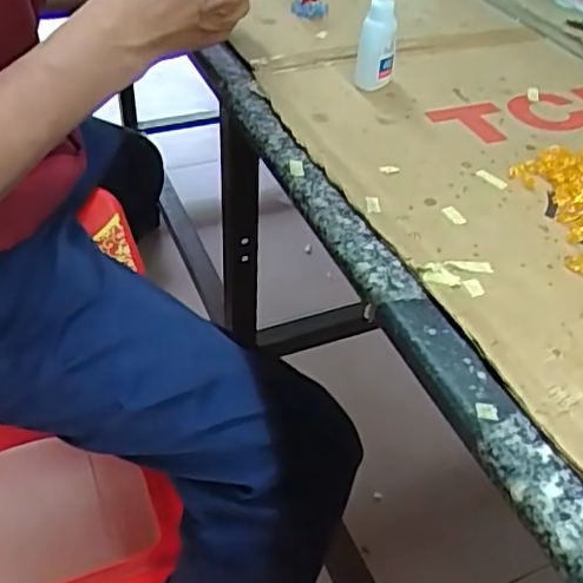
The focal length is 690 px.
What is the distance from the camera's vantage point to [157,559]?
840 millimetres

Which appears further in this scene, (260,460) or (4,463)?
(4,463)

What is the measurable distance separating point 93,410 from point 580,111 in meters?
0.426

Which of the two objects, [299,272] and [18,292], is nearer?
[18,292]

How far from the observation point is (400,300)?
1.151 feet

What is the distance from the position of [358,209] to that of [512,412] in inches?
6.06

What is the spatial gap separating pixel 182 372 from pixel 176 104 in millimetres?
1394

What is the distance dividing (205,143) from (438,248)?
5.182 ft

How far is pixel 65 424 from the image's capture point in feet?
1.791

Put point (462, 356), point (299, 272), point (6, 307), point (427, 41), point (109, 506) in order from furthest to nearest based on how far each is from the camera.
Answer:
point (299, 272) → point (109, 506) → point (427, 41) → point (6, 307) → point (462, 356)

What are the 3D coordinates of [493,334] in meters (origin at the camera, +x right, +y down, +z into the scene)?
(0.094, 0.020, 0.321)

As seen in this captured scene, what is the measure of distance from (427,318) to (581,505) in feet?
0.359

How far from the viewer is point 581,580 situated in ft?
0.819

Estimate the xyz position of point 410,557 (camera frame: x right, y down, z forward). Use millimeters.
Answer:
(176, 394, 1036)

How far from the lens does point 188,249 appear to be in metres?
1.603

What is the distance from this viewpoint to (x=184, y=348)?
0.559 meters

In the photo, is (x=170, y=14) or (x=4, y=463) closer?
(x=170, y=14)

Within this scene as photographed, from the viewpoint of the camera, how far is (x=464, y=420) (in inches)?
11.67

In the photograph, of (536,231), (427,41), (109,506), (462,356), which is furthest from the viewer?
(109,506)

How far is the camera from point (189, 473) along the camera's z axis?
22.41 inches

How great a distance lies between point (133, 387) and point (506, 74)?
0.382 metres

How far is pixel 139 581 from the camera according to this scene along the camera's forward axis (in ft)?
2.741

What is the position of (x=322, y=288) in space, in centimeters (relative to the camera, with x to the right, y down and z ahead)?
(7.0, -0.7, 153.7)
